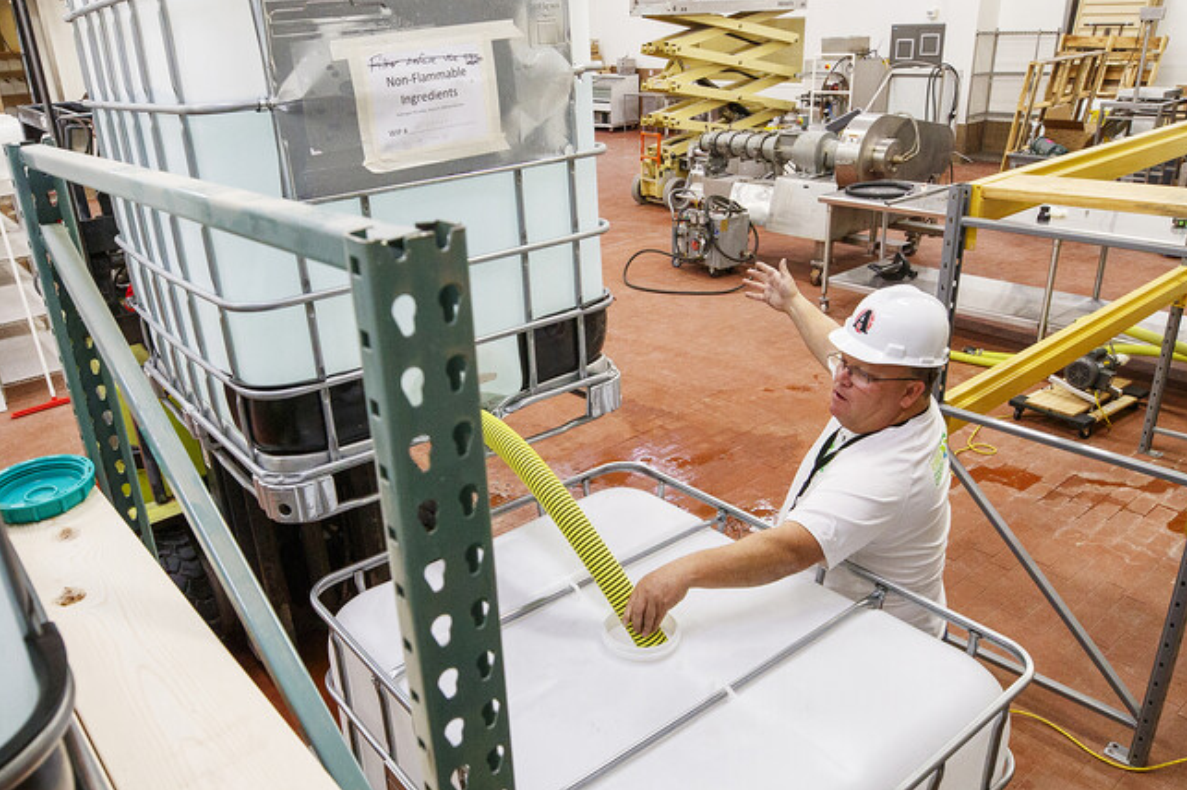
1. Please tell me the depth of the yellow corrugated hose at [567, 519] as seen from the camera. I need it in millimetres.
Roughly 1780 mm from the viewpoint.
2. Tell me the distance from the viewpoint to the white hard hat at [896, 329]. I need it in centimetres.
The white hard hat at [896, 329] sits about 237.9 cm away.
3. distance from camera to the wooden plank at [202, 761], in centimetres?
Its depth is about 133.5 cm.
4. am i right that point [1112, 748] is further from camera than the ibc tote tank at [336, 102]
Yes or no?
Yes
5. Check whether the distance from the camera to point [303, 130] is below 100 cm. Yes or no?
No
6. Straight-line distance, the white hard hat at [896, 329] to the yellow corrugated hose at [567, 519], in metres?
About 1.029 m, straight-line.
